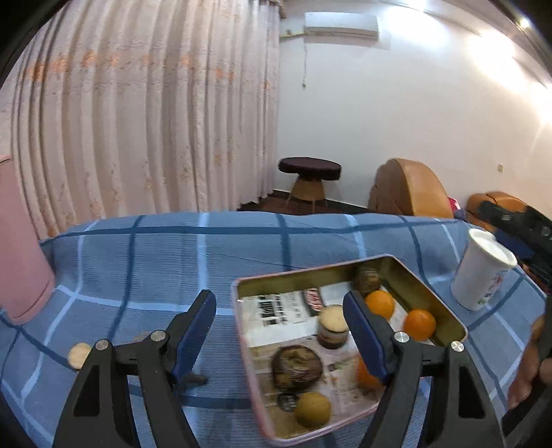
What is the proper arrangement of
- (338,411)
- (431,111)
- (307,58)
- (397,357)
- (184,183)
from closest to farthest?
(397,357) < (338,411) < (184,183) < (431,111) < (307,58)

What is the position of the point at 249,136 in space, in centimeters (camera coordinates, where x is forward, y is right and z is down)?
(184.2, -26.7, -95.6)

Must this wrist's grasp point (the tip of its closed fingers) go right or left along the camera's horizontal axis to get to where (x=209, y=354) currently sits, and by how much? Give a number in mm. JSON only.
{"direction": "left", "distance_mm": 64}

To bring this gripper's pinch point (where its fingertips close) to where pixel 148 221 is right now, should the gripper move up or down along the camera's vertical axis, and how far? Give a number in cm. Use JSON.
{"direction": "up", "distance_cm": 5.7}

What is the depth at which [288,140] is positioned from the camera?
2.308m

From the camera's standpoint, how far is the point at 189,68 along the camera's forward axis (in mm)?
888

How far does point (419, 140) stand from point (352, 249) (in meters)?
2.341

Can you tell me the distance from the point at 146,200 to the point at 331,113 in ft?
6.629

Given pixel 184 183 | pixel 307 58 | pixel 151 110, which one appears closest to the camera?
pixel 151 110

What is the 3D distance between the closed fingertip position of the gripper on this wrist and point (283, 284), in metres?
0.090

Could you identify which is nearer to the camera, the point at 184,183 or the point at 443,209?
the point at 443,209

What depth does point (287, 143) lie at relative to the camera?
7.643ft

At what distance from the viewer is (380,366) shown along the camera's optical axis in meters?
0.062

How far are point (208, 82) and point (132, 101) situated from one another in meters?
0.602

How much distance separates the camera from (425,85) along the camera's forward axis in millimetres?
1411

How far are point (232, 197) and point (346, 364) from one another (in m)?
1.825

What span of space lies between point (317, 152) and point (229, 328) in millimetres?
2393

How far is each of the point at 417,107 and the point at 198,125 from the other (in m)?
2.167

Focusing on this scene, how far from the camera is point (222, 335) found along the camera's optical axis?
0.624ft

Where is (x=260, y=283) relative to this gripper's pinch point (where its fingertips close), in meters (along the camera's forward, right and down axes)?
(0.077, -0.017, 0.010)

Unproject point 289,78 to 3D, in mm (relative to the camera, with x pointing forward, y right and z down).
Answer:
(1917, 130, -1811)

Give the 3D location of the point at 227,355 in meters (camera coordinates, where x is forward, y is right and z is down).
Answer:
(0.171, -0.047, 0.110)

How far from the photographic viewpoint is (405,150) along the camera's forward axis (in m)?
1.891

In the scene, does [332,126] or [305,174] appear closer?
[305,174]

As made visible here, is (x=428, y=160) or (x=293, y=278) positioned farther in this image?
(x=428, y=160)

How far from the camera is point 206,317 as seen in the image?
9.8 centimetres

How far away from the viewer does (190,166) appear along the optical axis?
1.193m
